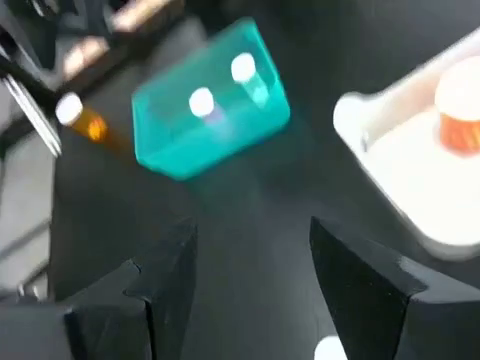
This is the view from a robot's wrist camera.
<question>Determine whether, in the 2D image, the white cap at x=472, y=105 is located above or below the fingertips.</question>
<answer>Above</answer>
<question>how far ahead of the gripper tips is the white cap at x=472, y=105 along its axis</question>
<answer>Approximately 13.2 cm</answer>
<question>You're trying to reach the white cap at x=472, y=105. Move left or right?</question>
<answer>Right</answer>
